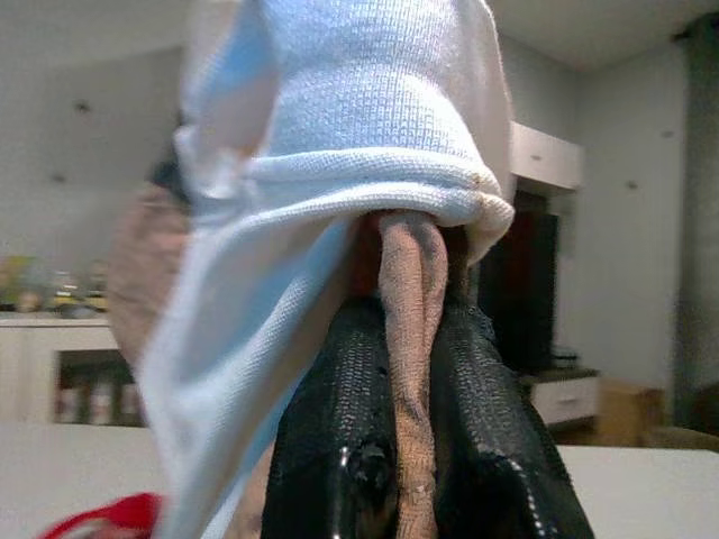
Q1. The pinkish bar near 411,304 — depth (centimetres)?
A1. 7.2

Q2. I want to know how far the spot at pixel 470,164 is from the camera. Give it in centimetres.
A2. 8.4

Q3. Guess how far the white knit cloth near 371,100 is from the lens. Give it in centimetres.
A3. 9.1

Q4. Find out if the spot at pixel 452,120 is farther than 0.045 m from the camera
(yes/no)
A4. Yes.

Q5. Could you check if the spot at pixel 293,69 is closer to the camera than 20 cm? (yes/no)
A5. Yes.

